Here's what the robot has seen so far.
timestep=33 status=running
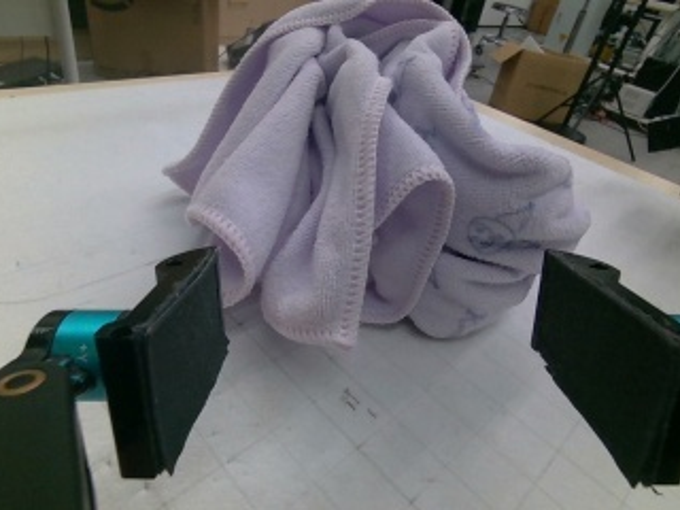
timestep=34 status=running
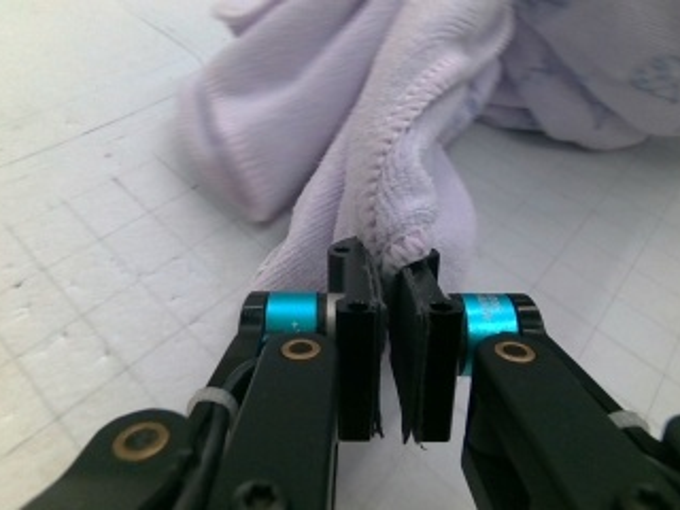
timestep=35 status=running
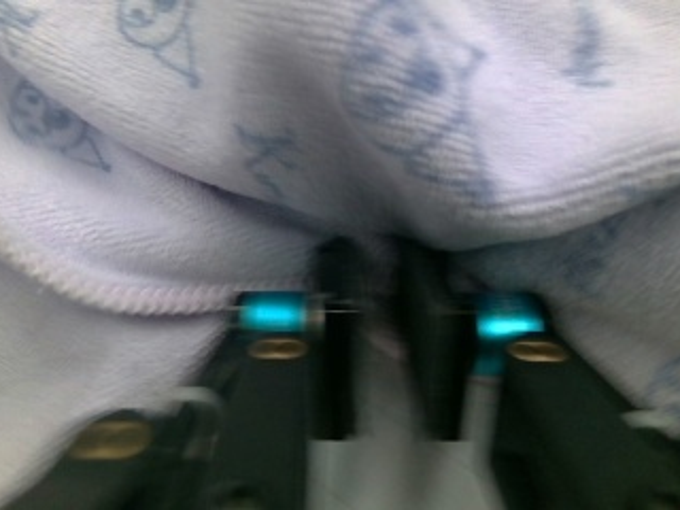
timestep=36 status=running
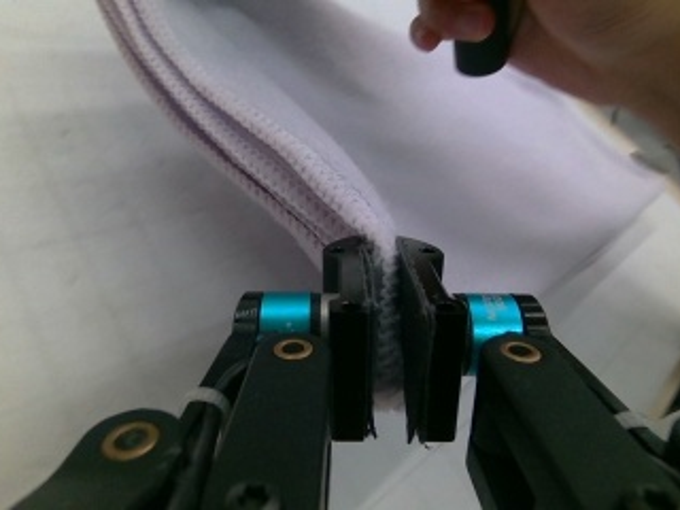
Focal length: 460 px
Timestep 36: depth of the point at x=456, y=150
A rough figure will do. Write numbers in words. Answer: Twenty-nine centimetres
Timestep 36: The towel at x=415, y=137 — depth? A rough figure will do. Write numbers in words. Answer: Twenty-eight centimetres
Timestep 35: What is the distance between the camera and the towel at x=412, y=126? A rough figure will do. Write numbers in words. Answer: Eight centimetres
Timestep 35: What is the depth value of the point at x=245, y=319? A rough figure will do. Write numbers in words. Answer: Eight centimetres
